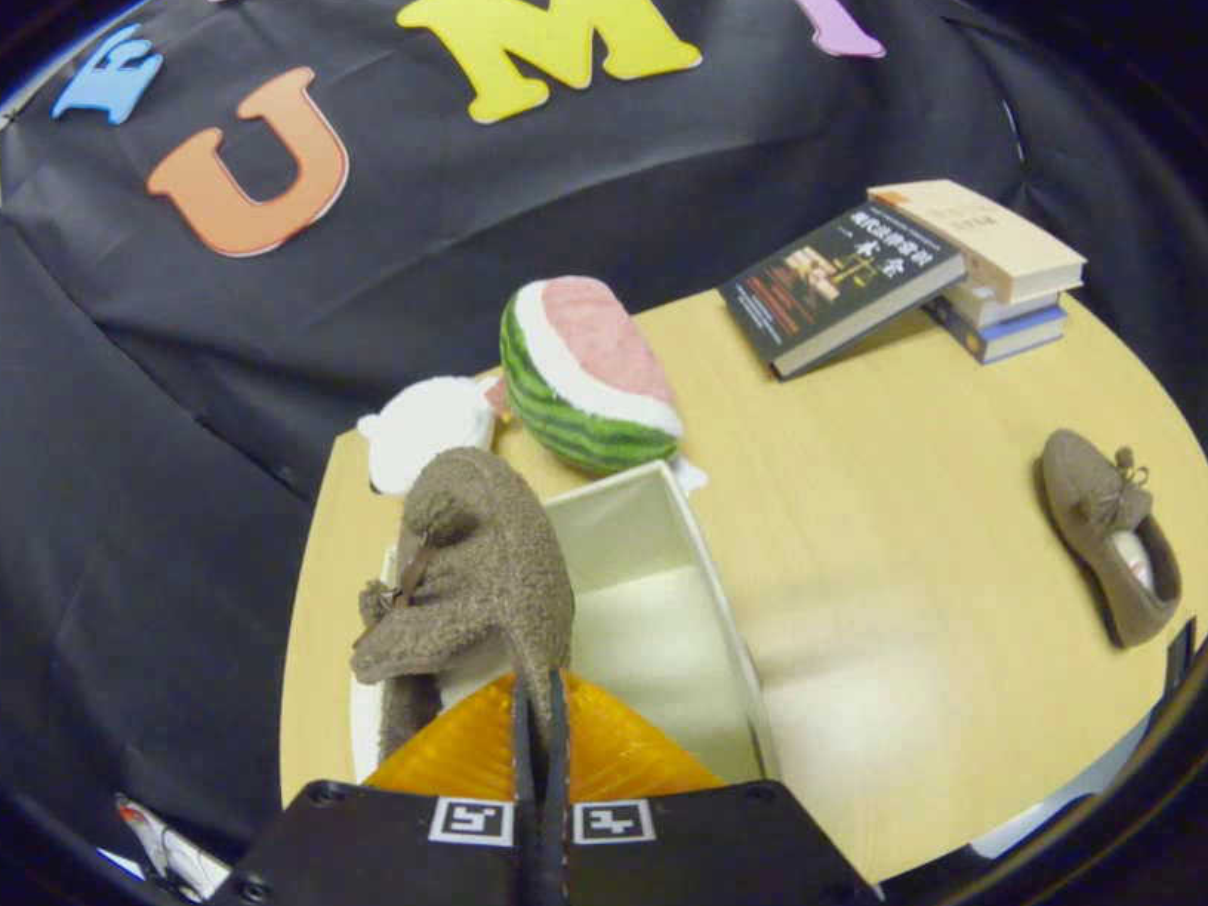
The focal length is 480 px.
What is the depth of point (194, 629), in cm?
64.0
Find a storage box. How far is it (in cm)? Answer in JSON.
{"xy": [660, 652], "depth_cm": 31.8}
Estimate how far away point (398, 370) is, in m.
0.758
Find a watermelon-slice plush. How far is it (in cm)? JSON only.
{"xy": [588, 393], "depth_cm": 39.1}
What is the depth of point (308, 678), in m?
0.450
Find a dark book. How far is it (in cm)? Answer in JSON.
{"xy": [851, 274], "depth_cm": 40.1}
